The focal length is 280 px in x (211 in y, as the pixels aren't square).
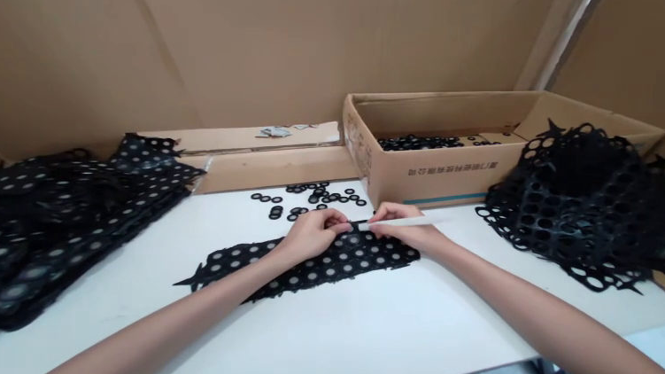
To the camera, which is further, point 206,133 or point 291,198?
point 206,133

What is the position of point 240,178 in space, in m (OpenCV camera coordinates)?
(-0.174, -0.022, 0.573)

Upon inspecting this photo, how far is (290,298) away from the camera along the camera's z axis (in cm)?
34.3

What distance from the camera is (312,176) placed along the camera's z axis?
57.4cm

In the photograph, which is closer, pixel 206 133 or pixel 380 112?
pixel 380 112

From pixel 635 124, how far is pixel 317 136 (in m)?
0.658

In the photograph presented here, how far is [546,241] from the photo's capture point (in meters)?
0.353

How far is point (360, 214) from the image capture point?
46.9cm

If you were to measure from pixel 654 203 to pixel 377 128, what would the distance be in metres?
0.498

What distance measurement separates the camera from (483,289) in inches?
12.03

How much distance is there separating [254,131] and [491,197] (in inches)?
24.32

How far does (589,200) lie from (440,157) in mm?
228

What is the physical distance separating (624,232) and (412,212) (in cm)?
27.5

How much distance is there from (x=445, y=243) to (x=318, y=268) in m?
0.170

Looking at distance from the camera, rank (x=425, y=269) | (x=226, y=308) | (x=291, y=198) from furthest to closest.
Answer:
1. (x=291, y=198)
2. (x=425, y=269)
3. (x=226, y=308)

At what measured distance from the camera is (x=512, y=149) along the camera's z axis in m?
0.360

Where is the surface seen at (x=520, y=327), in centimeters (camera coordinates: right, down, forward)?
(19.4, 19.4, 27.2)

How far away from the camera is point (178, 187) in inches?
20.28

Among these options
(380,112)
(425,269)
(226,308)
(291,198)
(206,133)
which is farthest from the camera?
(206,133)

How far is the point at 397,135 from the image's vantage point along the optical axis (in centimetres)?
65.0

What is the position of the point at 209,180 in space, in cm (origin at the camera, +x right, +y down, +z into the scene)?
(-23.1, -1.9, 57.4)

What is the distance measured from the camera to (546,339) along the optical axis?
0.249 m
